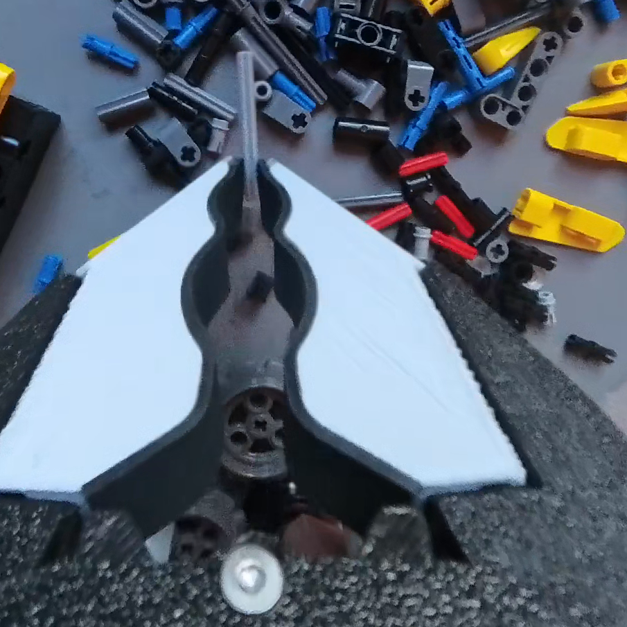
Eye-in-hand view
(1) So which is further, pixel (91,580) or pixel (228,365)? Tell me briefly.
Solution: Of the two, pixel (91,580) and pixel (228,365), the farther is pixel (228,365).
(2) Would you say pixel (404,19) is behind pixel (68,491), depth-wise, from the camera's view?
Solution: yes
(3) How far are pixel (68,491) and pixel (228,365) from each other? Tell me briefly.
Solution: Going straight from pixel (68,491) to pixel (228,365) covers 119 millimetres.
(4) Has pixel (549,213) got more than 330 millimetres of space between it and the camera?
Solution: no
